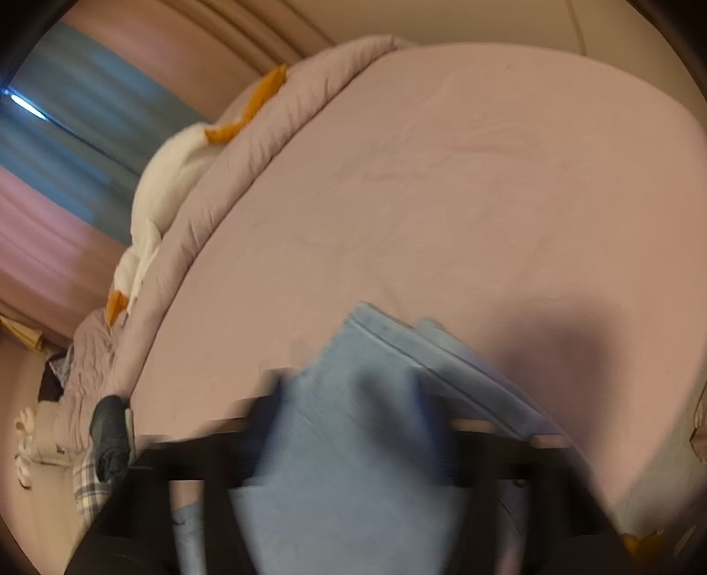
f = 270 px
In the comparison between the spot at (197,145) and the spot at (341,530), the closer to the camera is the spot at (341,530).
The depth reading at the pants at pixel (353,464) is 17 cm.
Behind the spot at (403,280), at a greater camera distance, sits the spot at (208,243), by 32 cm.
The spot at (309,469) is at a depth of 18 cm.
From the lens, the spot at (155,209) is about 56 cm away.
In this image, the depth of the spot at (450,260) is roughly 18 cm.
